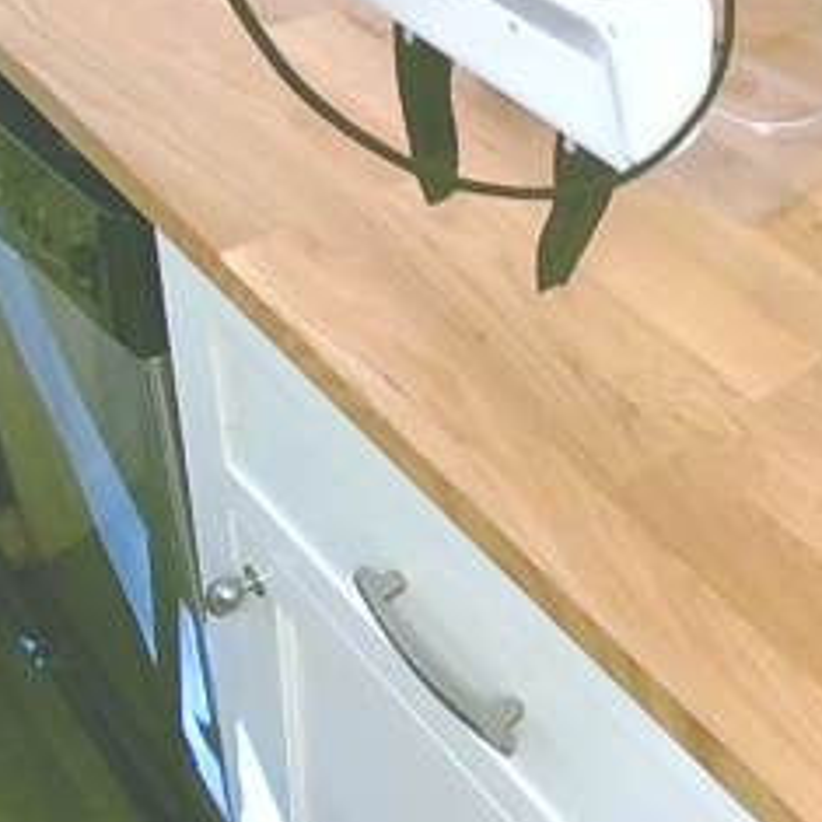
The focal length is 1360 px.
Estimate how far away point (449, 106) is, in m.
0.644
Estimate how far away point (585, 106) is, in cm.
53.9
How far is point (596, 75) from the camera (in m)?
0.528
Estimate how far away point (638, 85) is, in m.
0.508
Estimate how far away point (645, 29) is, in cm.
49.9
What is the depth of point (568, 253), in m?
0.612
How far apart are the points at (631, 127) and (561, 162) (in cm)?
6.4
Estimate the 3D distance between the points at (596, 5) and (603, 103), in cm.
4.5
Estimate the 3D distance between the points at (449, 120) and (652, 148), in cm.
15.5
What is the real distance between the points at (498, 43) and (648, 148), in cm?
8.6
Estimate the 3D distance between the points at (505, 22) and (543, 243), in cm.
10.4
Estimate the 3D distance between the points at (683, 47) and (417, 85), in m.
0.167
